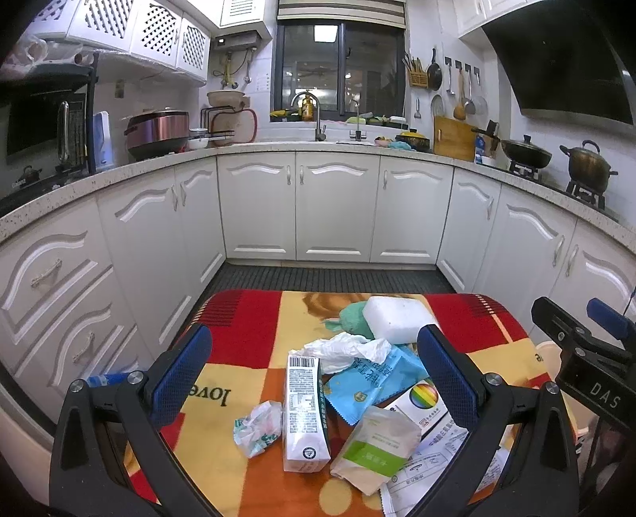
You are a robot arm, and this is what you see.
Q: Is the distance from the camera to the spot at (419, 286) smaller than the distance from the camera to the carton at pixel (304, 414)? Yes or no?
A: no
Q: Okay, the spot at (423, 310) versus the spot at (107, 276): which one's closer to the camera?
A: the spot at (423, 310)
Q: What is the direct line distance between the spot at (107, 276) and the carton at pixel (304, 414) in inches?
A: around 26in
